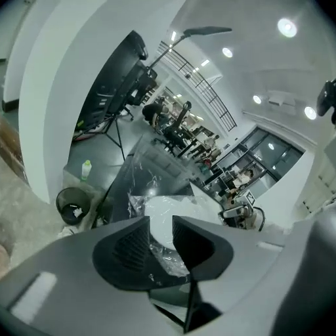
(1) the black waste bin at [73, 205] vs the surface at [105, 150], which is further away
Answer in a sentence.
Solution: Comparing how far the black waste bin at [73, 205] and the surface at [105, 150] are from the camera, the farther is the surface at [105, 150].
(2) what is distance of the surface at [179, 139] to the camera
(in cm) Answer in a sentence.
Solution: The surface at [179, 139] appears at a camera distance of 217.1 centimeters.
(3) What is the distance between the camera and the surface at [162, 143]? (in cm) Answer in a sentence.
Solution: The distance between the lens and the surface at [162, 143] is 235.5 centimeters.
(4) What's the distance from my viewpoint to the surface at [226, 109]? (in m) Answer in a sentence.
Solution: The surface at [226, 109] lies at roughly 5.195 meters from the camera.
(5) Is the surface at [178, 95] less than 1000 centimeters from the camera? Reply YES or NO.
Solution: YES
